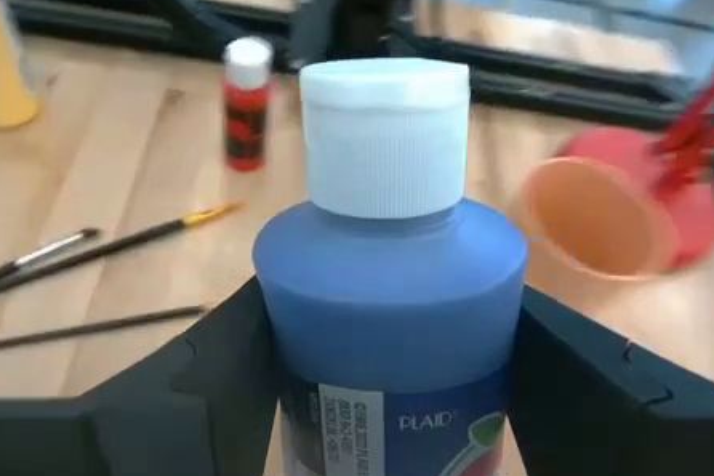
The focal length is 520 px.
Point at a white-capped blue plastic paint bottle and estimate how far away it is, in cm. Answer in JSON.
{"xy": [389, 303], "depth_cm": 7.4}
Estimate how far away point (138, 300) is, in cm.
32.4
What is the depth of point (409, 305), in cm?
7.4
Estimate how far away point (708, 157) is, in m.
0.404
